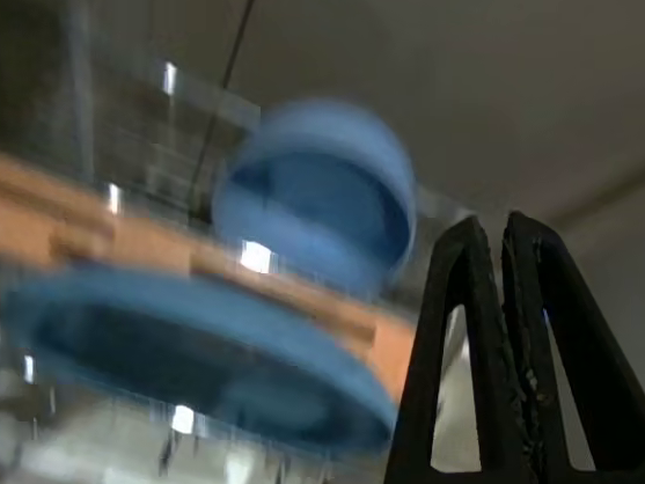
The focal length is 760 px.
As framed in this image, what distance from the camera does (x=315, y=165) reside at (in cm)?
46.1

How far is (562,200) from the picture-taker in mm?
567

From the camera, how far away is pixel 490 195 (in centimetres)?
59.5

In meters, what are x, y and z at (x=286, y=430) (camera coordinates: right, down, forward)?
(-0.020, 0.110, 0.445)

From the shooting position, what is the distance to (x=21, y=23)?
0.529 m

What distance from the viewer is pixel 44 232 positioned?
0.438m

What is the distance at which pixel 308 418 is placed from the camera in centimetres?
43.5

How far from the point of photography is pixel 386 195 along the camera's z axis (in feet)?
1.500

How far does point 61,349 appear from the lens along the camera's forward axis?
1.356 ft

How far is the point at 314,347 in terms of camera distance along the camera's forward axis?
0.332m
